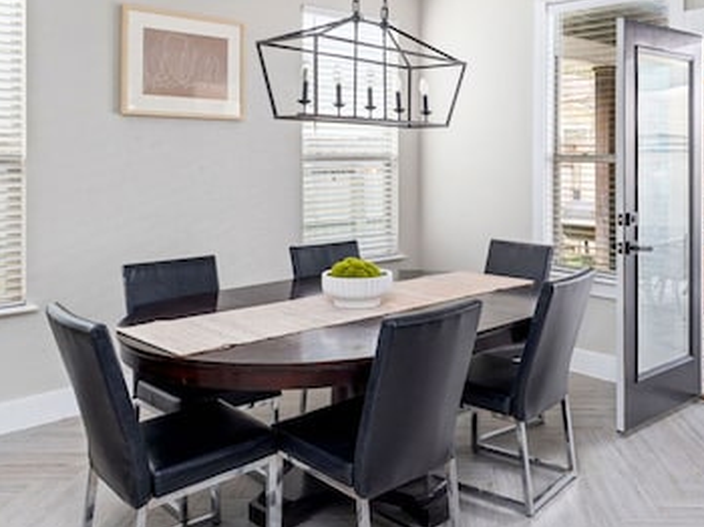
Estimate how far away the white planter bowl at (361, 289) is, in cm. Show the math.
Edge pixels: (321, 287), (392, 284)
True size ≈ 28.0 cm
Size in the image = √((392 − 321)² + (287 − 284)²) = 71 px
Focal length ≈ 740 px
Depth = focal length × true size / size in the image = 740 × 28.0 / 71 = 291.8 cm
